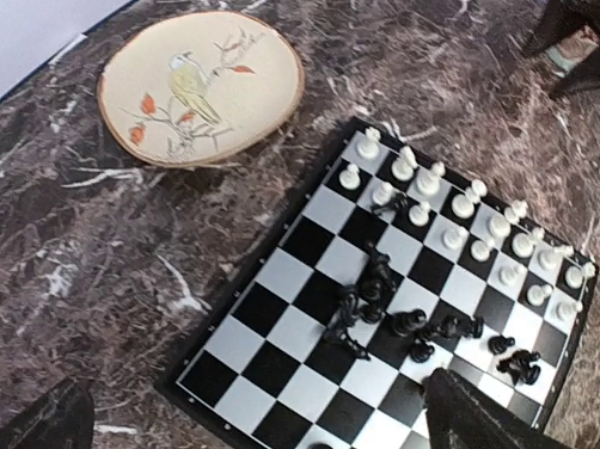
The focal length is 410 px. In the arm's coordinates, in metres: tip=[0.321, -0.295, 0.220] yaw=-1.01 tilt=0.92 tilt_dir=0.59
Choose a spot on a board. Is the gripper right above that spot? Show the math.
Board: pixel (256, 375)
Spot straight below the gripper: (269, 397)
Error right in the picture ~ -0.009 m
Error up in the picture ~ 0.016 m
Picture right, in the arm's axes = (cos(yaw), sin(yaw)) = (cos(-1.01), sin(-1.01)) = (0.532, -0.847)
Picture up, in the arm's axes = (-sin(yaw), cos(yaw)) = (0.847, 0.532)
Move = error right * picture right + error up * picture up = -0.009 * (0.532, -0.847) + 0.016 * (0.847, 0.532) = (0.009, 0.016) m
Target = tip + move = (0.321, -0.295) + (0.009, 0.016) = (0.330, -0.279) m
Length of the move = sqrt(0.009**2 + 0.016**2) = 0.018 m
Lined up (within 0.02 m)? 0.018 < 0.02, so yes
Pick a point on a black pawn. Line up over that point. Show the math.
Black pawn: pixel (405, 323)
Spot straight below the gripper: (269, 397)
Error right in the picture ~ 0.098 m
Error up in the picture ~ 0.046 m
Picture right, in the arm's axes = (cos(yaw), sin(yaw)) = (cos(-1.01), sin(-1.01)) = (0.532, -0.847)
Picture up, in the arm's axes = (-sin(yaw), cos(yaw)) = (0.847, 0.532)
Move = error right * picture right + error up * picture up = 0.098 * (0.532, -0.847) + 0.046 * (0.847, 0.532) = (0.091, -0.059) m
Target = tip + move = (0.321, -0.295) + (0.091, -0.059) = (0.412, -0.354) m
Length of the move = sqrt(0.091**2 + (-0.059)**2) = 0.108 m
Already lined up (within 0.02 m)? 0.108 >= 0.02, so no
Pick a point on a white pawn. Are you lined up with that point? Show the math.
White pawn: pixel (368, 148)
Spot straight below the gripper: (269, 397)
Error right in the picture ~ 0.089 m
Error up in the picture ~ 0.193 m
Picture right, in the arm's axes = (cos(yaw), sin(yaw)) = (cos(-1.01), sin(-1.01)) = (0.532, -0.847)
Picture up, in the arm's axes = (-sin(yaw), cos(yaw)) = (0.847, 0.532)
Move = error right * picture right + error up * picture up = 0.089 * (0.532, -0.847) + 0.193 * (0.847, 0.532) = (0.211, 0.027) m
Target = tip + move = (0.321, -0.295) + (0.211, 0.027) = (0.532, -0.268) m
Length of the move = sqrt(0.211**2 + 0.027**2) = 0.213 m
Lined up (within 0.02 m)? 0.213 >= 0.02, so no
